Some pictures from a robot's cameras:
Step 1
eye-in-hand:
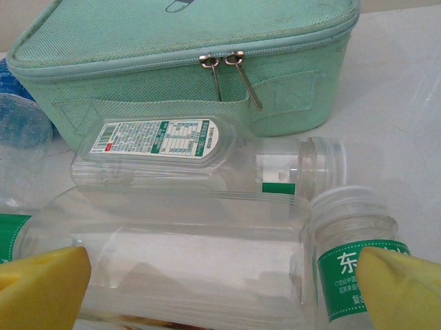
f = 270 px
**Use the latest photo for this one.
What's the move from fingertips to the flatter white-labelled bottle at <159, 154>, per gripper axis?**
Left 3.6 centimetres, then up 0.9 centimetres, then forward 7.0 centimetres

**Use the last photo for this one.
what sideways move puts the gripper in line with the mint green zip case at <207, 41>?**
Left 1.0 centimetres

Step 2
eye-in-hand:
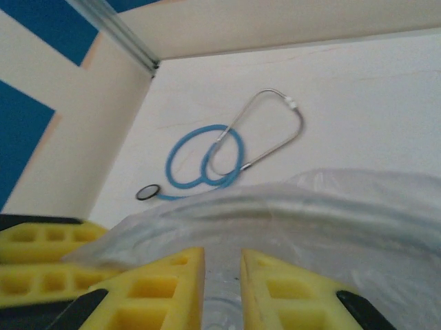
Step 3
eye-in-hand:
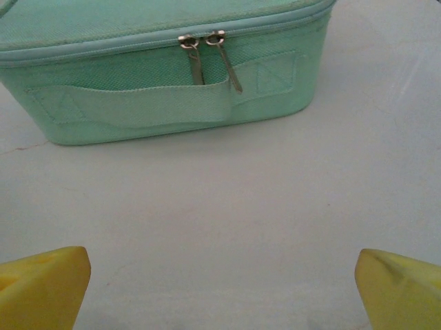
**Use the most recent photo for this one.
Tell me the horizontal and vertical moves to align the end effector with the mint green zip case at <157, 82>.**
Left 4.3 centimetres, then up 4.0 centimetres

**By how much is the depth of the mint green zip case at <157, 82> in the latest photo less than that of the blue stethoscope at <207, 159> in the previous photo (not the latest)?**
28.4 centimetres

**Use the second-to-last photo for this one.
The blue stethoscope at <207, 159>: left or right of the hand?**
Left

